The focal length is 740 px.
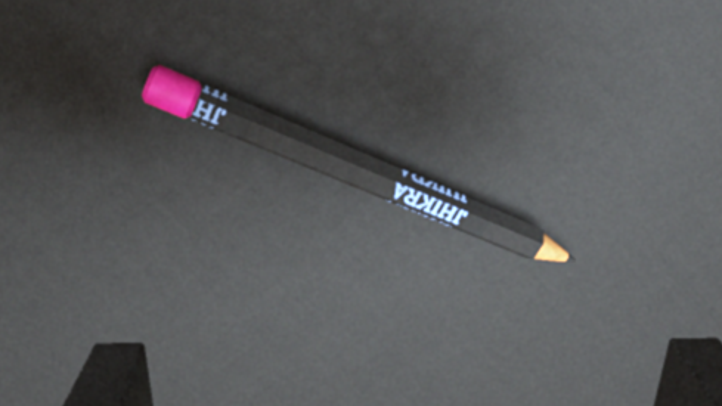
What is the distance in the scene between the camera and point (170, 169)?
168 mm

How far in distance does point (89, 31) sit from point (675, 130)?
132 mm

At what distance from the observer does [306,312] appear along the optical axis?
0.617ft

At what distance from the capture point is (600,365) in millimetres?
203

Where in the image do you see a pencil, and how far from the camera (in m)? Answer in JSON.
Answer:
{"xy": [346, 164], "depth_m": 0.162}

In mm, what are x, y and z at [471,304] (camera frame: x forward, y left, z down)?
(191, -28, 26)

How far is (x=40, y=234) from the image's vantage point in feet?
0.566

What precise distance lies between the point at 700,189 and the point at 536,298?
47 mm

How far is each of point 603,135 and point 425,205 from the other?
44mm

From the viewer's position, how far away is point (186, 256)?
0.585 feet

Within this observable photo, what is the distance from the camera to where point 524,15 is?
0.159 metres

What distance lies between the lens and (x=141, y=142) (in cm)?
16.5

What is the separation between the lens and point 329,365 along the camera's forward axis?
0.643ft

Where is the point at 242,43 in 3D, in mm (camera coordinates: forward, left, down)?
(157, 25, -34)
